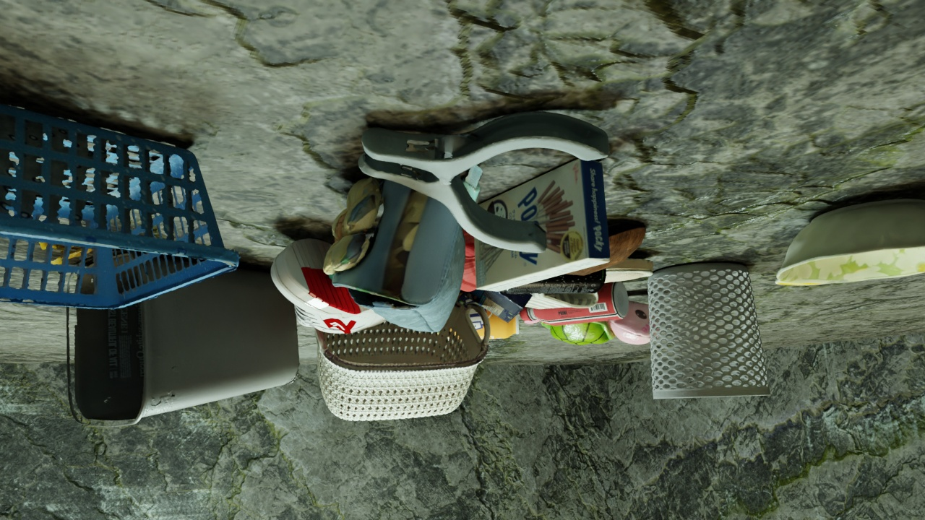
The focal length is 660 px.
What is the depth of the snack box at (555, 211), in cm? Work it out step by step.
Opposite edges: (473, 236), (608, 236)
Actual size ≈ 11.5 cm
Size in pixels = 608 - 473 = 135 px
Distance from the camera = focal length · actual size / size in pixels = 660 · 11.5 / 135 = 56.2 cm
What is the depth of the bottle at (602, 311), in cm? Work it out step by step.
Opposite edges: (520, 312), (629, 303)
Actual size ≈ 17.6 cm
Size in pixels = √((629 - 520)² + (312 - 303)²) = 109 px
Distance from the camera = focal length · actual size / size in pixels = 660 · 17.6 / 109 = 106.6 cm
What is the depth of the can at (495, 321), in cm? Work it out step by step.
Opposite edges: (456, 303), (519, 331)
Actual size ≈ 11.3 cm
Size in pixels = √((519 - 456)² + (331 - 303)²) = 69 px
Distance from the camera = focal length · actual size / size in pixels = 660 · 11.3 / 69 = 108.1 cm
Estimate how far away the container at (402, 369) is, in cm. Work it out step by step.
Opposite edges: (318, 382), (487, 351)
Actual size ≈ 24.8 cm
Size in pixels = √((487 - 318)² + (382 - 351)²) = 172 px
Distance from the camera = focal length · actual size / size in pixels = 660 · 24.8 / 172 = 95.2 cm
